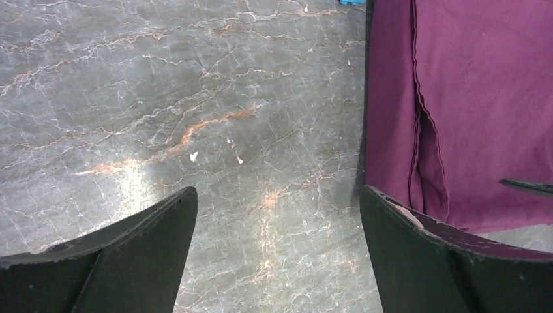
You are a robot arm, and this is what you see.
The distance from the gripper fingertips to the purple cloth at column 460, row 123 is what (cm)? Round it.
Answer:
Approximately 30 cm.
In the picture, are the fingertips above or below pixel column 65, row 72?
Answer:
Below.
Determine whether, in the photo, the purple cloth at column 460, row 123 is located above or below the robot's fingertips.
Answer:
Above.
